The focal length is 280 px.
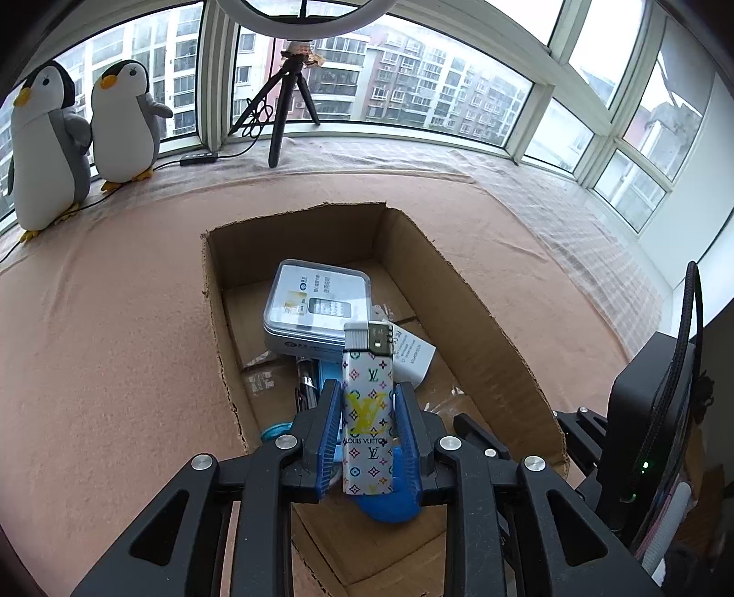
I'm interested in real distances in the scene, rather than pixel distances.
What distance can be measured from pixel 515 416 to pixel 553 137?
1234 mm

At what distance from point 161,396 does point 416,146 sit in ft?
2.252

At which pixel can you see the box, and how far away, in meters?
(477, 317), 0.199 meters

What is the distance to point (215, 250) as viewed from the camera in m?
0.191

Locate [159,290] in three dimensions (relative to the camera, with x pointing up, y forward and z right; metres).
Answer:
(0.021, 0.211, -0.195)

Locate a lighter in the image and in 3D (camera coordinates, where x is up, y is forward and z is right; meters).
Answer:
(368,404), at (-0.038, 0.112, 0.000)

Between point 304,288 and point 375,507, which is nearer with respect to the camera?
point 375,507

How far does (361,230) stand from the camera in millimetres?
254

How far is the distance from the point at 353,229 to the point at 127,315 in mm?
228

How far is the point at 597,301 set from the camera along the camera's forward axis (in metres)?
0.375

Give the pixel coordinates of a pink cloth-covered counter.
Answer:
(115,345)

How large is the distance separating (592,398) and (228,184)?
21.49 inches

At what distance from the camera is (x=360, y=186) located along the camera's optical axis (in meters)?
0.387

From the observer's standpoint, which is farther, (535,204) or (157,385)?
(535,204)

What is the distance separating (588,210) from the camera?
78.4 cm

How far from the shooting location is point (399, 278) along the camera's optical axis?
26.2cm

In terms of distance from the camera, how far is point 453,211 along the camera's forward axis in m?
0.402

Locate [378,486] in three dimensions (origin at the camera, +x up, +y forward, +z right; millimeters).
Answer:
(-72, 102, 4)

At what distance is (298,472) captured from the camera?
7.0 centimetres
